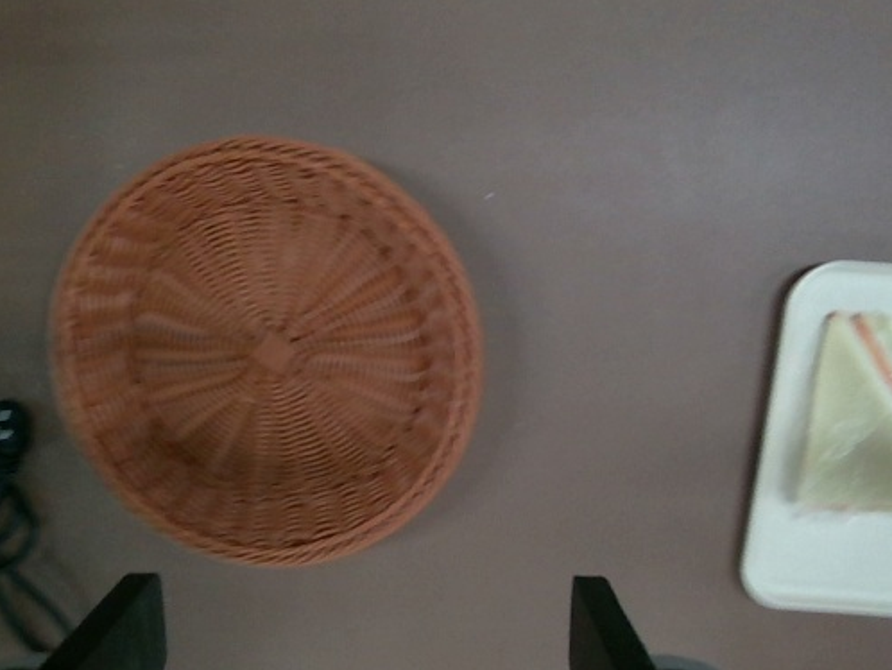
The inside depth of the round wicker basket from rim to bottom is 46 mm.
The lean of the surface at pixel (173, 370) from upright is 88 degrees.
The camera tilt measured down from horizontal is 82 degrees.
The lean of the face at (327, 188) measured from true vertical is 28 degrees.
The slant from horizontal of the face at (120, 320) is 55 degrees.
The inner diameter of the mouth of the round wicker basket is 274 mm.
